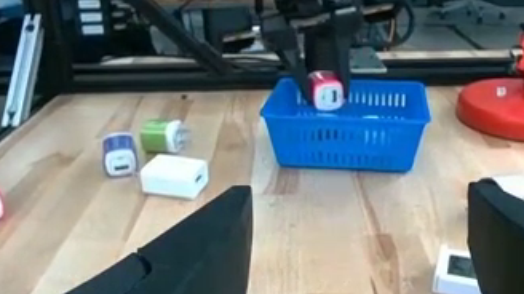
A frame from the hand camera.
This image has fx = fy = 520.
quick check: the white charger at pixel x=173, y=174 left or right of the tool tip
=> Left, as far as I can tell.
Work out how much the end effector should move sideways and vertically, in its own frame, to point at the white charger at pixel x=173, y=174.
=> Move the gripper 5.4 in left and 5.5 in down.
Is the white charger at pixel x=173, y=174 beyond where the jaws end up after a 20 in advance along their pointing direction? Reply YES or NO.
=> NO
